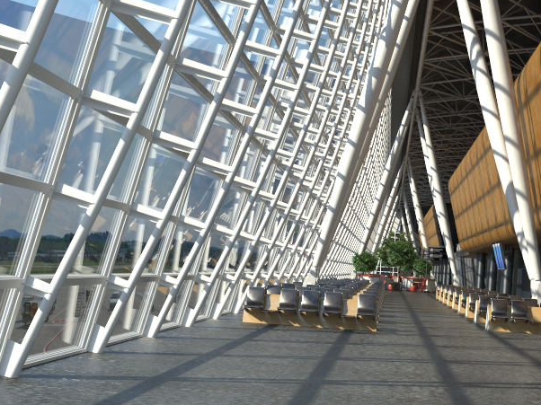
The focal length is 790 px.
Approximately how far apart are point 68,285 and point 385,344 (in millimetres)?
7455

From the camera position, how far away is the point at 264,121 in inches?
764

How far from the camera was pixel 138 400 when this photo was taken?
7.96m

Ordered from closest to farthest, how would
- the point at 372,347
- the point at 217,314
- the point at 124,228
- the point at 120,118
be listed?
the point at 120,118 < the point at 124,228 < the point at 372,347 < the point at 217,314

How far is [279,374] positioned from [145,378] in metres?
1.92

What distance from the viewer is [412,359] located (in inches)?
518

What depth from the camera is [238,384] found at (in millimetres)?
9335

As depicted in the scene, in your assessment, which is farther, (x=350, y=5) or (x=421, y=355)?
(x=350, y=5)

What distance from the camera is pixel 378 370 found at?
1147 cm

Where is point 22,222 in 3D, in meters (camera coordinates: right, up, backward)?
(-2.71, -0.22, -8.73)

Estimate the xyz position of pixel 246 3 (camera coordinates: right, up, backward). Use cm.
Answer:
(-34, 286, -1170)

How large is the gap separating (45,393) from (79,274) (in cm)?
292

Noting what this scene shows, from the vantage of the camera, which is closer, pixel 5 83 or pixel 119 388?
pixel 5 83

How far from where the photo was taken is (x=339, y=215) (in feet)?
92.4

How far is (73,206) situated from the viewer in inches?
390

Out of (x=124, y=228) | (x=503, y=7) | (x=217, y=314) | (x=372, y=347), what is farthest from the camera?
(x=503, y=7)

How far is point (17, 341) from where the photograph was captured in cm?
945

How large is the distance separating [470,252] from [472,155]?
16348 millimetres

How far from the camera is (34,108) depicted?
8.27 meters

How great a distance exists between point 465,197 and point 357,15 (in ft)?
82.1

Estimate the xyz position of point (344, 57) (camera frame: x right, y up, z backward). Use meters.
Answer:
(2.06, 4.02, -22.36)

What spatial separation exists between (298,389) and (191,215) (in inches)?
266

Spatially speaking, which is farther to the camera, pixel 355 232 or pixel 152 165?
pixel 355 232
